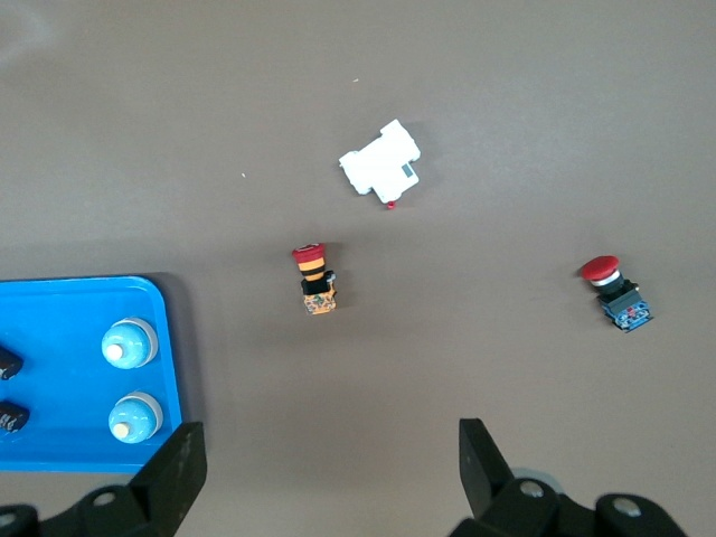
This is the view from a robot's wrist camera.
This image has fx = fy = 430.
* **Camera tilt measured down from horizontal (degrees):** 77
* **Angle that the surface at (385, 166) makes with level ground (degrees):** 1
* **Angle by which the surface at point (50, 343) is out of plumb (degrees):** 90
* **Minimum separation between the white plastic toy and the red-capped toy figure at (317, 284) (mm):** 71
